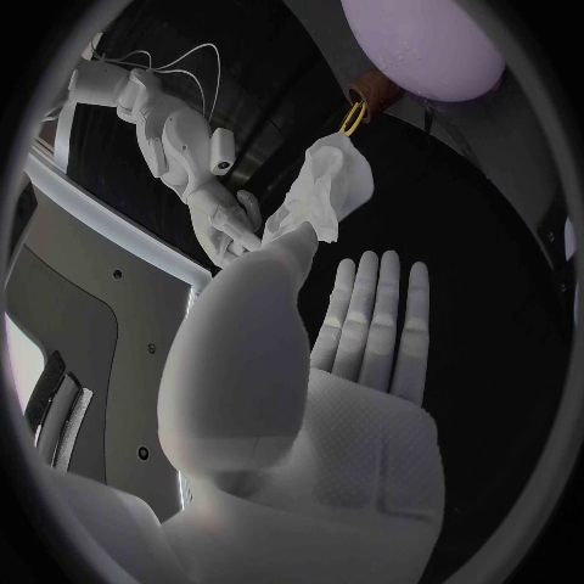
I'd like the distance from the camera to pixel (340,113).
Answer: 81.4 centimetres
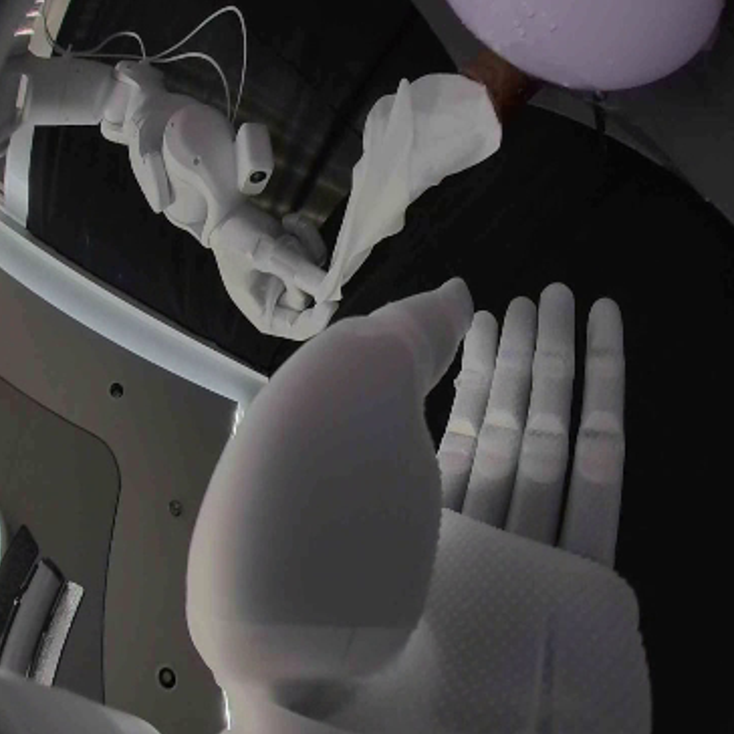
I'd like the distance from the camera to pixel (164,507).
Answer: 102.7 centimetres
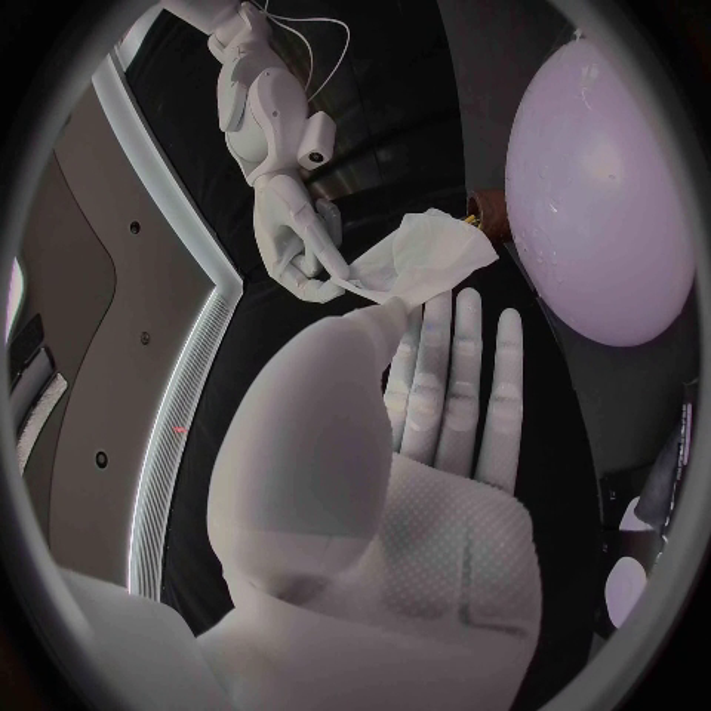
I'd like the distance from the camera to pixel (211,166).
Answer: 85.3 centimetres
